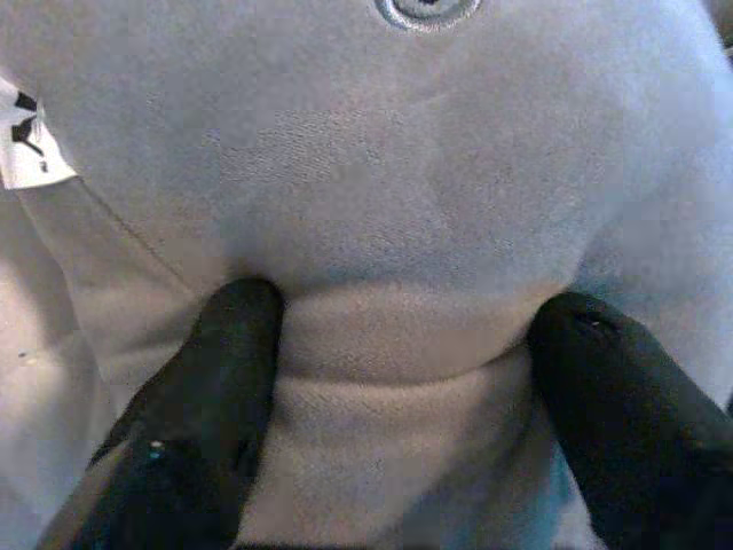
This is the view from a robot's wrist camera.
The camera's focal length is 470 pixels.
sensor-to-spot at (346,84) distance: 75 mm
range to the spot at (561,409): 83 mm
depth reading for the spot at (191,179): 83 mm
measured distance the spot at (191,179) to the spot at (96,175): 20 mm
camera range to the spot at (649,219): 85 mm
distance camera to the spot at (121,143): 83 mm
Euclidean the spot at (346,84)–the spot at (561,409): 66 mm
